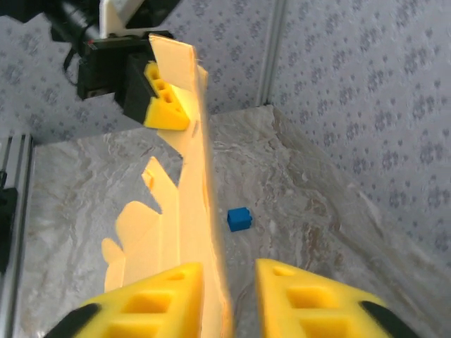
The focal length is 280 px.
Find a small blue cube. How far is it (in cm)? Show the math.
Location: (238, 217)
Edge pixels: (228, 221), (251, 217)
Size in the image = sqrt((251 - 228)**2 + (221 - 217)**2) = 23 px
Physical size ~ 4.7 cm
Distance from the camera = focal length * physical size / size in the image = 280 * 4.7 / 23 = 57.2 cm
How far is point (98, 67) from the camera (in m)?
0.237
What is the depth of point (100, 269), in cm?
47.5
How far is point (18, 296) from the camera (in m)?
0.433
